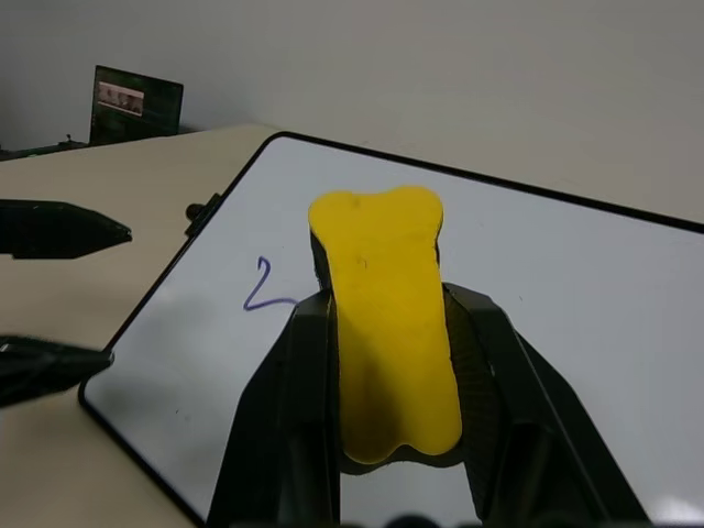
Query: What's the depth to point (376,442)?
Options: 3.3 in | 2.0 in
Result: 3.3 in
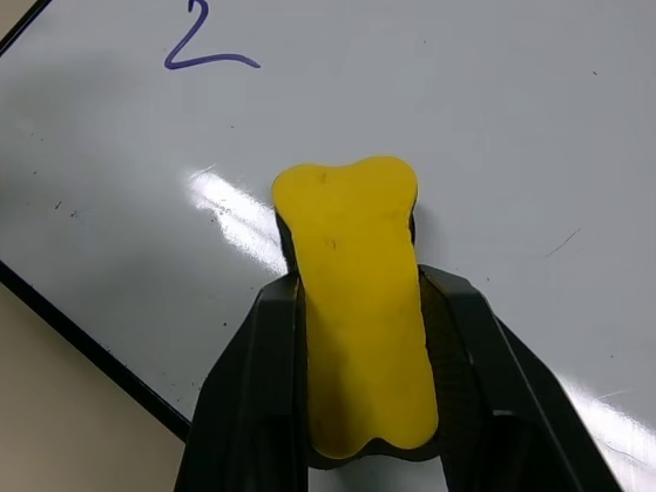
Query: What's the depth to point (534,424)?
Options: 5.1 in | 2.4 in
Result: 2.4 in
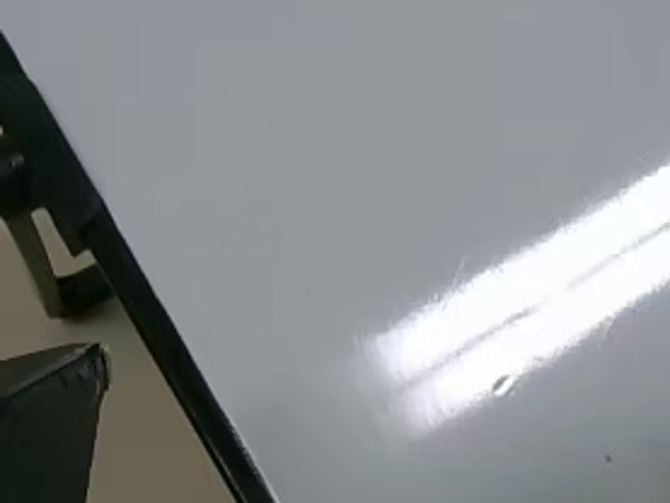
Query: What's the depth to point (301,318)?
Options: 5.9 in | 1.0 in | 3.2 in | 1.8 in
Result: 5.9 in
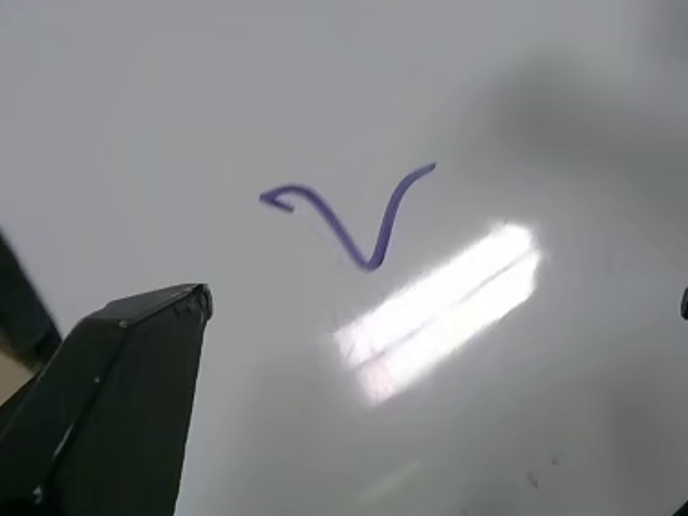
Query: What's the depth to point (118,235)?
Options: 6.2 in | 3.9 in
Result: 6.2 in
